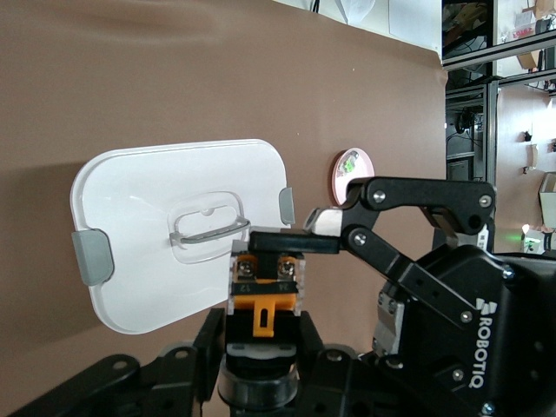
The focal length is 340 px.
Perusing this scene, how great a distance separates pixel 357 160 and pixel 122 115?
24.18 inches

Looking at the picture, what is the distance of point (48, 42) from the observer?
0.471m

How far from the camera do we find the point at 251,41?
701 millimetres

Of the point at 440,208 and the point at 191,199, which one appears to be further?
the point at 191,199

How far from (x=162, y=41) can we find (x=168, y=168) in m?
0.280

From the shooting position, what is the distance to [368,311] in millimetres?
1067

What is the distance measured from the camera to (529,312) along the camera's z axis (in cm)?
15.0

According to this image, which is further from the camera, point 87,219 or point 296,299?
point 87,219

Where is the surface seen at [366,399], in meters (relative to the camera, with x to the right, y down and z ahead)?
(0.026, 0.058, 0.104)

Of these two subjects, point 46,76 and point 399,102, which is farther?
point 399,102

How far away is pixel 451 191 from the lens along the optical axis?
0.161 m

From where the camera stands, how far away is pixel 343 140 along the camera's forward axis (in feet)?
3.041

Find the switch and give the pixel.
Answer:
(265, 300)

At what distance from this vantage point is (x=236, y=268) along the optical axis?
14.4cm

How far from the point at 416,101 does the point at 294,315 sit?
1.234 m

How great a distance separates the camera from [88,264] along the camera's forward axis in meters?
0.380

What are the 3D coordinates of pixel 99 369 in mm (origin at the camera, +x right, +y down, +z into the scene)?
(-58, 50, 107)

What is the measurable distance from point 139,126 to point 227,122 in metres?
0.175
